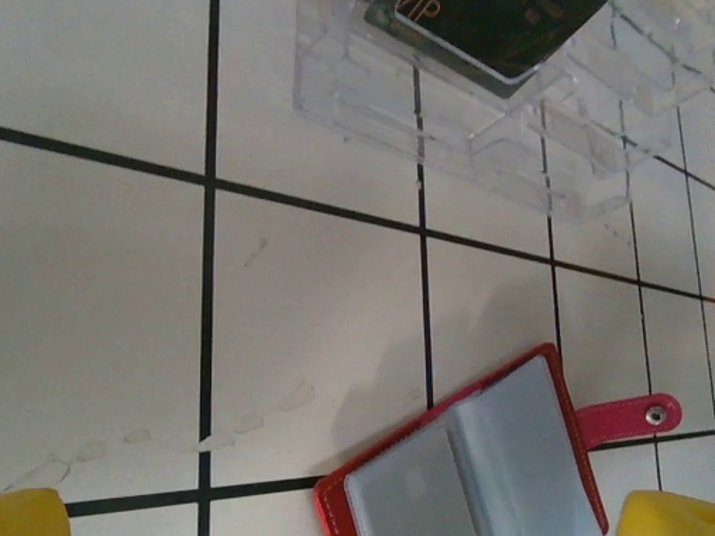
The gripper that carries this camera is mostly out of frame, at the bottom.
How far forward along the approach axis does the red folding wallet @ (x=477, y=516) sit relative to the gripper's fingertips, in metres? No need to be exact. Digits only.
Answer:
0.10
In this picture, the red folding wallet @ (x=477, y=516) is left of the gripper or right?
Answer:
right
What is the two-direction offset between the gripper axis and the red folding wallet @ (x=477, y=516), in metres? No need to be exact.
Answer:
0.06 to the right / 0.10 down
